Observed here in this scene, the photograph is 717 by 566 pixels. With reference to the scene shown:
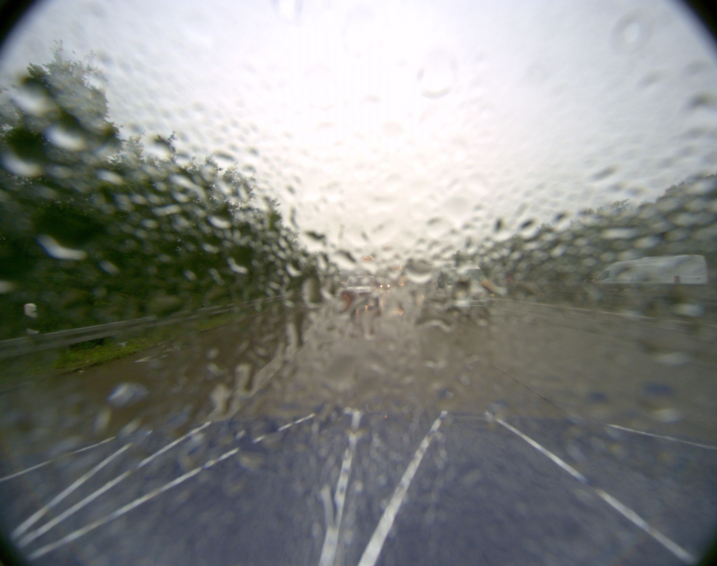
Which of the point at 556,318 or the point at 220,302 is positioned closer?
the point at 556,318

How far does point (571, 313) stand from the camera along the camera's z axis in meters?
11.3

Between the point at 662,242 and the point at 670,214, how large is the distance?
3.81 m

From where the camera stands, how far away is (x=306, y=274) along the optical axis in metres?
44.7

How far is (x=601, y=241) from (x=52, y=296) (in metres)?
57.2

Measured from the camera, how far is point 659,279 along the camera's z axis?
55.8 feet

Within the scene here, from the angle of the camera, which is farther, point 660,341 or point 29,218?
point 29,218

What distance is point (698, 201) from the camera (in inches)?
1127

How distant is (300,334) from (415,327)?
4000mm

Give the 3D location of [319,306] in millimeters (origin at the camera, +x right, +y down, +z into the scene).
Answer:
(-2818, 1430, 17693)

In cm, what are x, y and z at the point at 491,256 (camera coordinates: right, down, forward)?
(3818, -852, 7300)

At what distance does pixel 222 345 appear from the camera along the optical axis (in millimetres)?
6994

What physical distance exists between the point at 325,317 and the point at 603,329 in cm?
1004

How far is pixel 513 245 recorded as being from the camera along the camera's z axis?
64.0 metres

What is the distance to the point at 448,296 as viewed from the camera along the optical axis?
39.1ft

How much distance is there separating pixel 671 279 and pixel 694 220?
23573mm

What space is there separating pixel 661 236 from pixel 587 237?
11.8 metres

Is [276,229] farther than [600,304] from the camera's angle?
Yes

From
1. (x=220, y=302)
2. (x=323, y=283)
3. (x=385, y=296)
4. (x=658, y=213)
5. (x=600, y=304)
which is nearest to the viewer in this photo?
(x=600, y=304)

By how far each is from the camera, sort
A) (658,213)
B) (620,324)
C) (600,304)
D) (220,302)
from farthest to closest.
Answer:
(658,213) → (220,302) → (600,304) → (620,324)

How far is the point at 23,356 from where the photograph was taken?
14.6 feet

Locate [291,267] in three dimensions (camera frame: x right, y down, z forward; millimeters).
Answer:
(-8854, -2343, 32806)

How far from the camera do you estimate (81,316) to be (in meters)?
8.88
